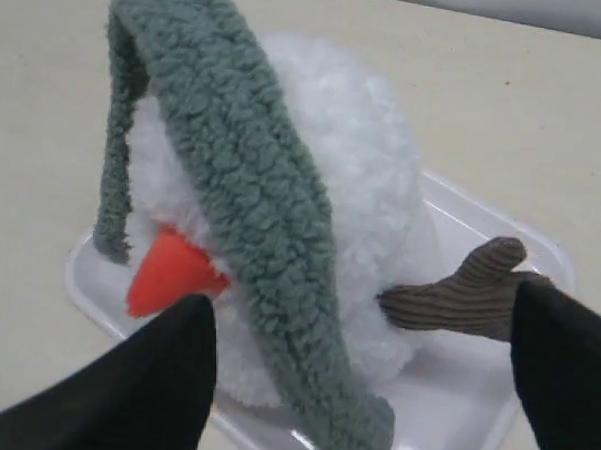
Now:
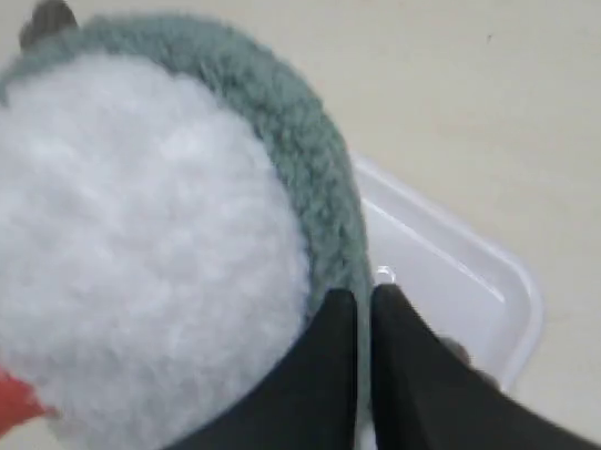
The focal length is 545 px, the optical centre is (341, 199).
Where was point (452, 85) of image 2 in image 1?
[477, 108]
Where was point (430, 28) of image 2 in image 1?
[461, 58]
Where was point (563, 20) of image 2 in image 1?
[581, 61]
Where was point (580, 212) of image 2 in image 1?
[584, 225]
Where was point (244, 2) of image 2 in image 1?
[300, 25]
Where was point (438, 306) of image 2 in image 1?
hidden
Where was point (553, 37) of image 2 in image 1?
[571, 74]
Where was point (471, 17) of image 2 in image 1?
[498, 52]
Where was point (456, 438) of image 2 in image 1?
on the gripper
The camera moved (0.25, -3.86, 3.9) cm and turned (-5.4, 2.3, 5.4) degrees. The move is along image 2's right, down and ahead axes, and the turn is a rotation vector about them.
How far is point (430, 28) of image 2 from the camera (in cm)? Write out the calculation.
Match in image 1: (461, 58)
Lens distortion: small
Without the rotation = (461, 58) rotated by (5.4, -2.3, -5.4) degrees = (425, -7)
Disparity in y = -7 - 28 = -35 px
Pixels from centre = -7 - 199 = -206 px
Depth = (focal length * move down - pixels from centre * move ahead) / disparity = (545 * (-3.86) - (-206) * 3.9) / (-35) = (-2103.7 - (-803.4)) / (-35) = -1300.3 / (-35) = 37.2 cm
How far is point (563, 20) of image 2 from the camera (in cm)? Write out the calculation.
Match in image 1: (581, 61)
Lens distortion: small
Without the rotation = (581, 61) rotated by (5.4, -2.3, -5.4) degrees = (546, -14)
Disparity in y = -14 - 20 = -34 px
Pixels from centre = -14 - 199 = -213 px
Depth = (focal length * move down - pixels from centre * move ahead) / disparity = (545 * (-3.86) - (-213) * 3.9) / (-34) = (-2103.7 - (-830.7)) / (-34) = -1273 / (-34) = 37.4 cm
